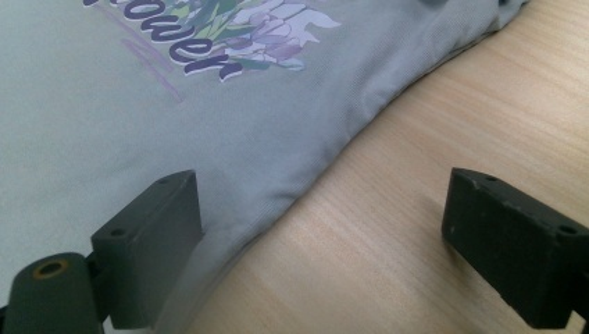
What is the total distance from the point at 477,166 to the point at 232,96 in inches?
3.93

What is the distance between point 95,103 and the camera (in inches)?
5.09

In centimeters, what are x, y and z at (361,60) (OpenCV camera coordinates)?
(2.9, -4.5, 12.7)

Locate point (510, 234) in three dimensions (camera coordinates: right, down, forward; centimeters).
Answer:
(4.7, 1.5, 6.5)

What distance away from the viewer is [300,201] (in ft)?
0.35

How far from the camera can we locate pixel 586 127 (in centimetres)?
11.9

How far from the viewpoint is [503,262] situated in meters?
0.07

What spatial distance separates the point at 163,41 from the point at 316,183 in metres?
0.11

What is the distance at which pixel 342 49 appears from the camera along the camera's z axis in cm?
13.6

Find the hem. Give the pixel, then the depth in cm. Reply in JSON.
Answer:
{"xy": [278, 181], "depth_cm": 10.3}

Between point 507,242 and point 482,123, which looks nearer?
point 507,242

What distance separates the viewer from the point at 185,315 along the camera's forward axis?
0.294ft

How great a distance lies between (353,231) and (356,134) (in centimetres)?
3.7

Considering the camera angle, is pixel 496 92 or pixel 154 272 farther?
pixel 496 92

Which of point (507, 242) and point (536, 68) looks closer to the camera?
point (507, 242)

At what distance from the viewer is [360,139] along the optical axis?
0.12m

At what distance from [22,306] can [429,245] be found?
0.330 ft

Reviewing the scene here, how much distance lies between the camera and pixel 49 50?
14.7 cm
